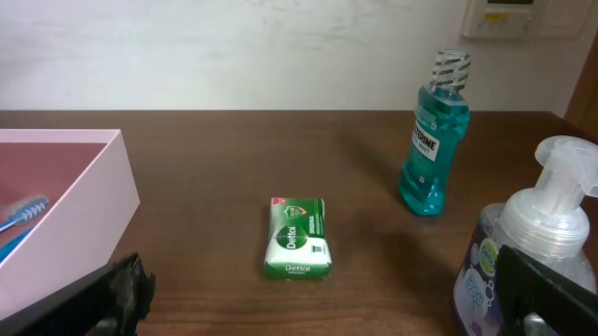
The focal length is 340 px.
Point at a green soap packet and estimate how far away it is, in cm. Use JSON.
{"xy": [296, 259], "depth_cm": 28.5}
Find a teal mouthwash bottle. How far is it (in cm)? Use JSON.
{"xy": [442, 110], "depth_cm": 32.8}
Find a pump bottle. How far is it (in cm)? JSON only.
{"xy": [540, 225], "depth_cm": 19.2}
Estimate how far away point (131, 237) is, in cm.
33.3
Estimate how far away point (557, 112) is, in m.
0.69
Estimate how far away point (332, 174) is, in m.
0.45
